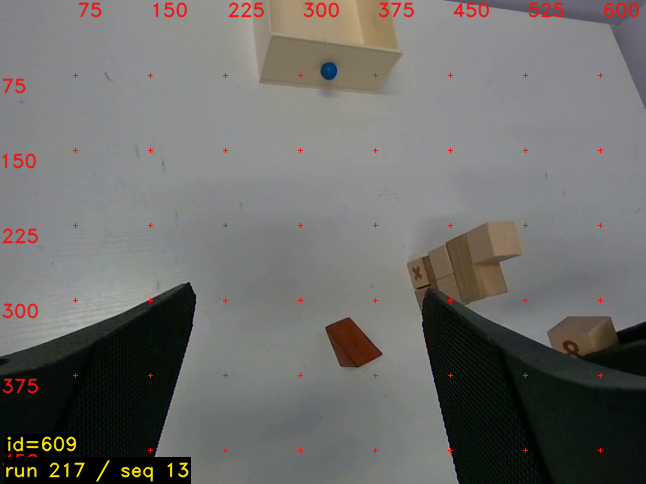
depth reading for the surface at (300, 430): 36.6cm.
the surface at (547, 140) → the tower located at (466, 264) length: 34.9cm.
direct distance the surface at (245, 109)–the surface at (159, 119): 9.3cm.
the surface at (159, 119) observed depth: 40.5cm.
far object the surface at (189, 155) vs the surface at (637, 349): The surface at (189, 155).
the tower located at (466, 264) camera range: 35.8cm.
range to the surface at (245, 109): 44.0cm.
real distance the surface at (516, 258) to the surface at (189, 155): 41.2cm.
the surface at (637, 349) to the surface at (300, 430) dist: 27.1cm.
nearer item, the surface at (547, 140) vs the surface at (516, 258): The surface at (516, 258).
